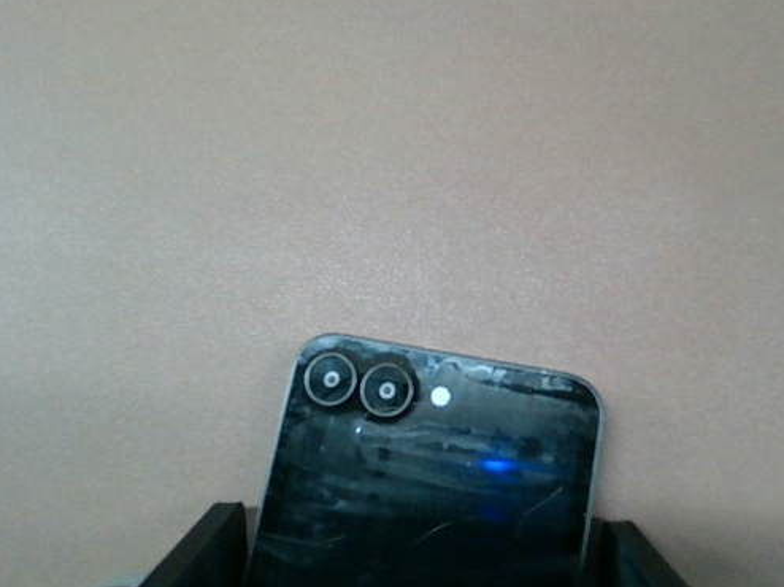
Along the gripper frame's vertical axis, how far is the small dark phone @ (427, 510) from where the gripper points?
It's 1.7 cm up.
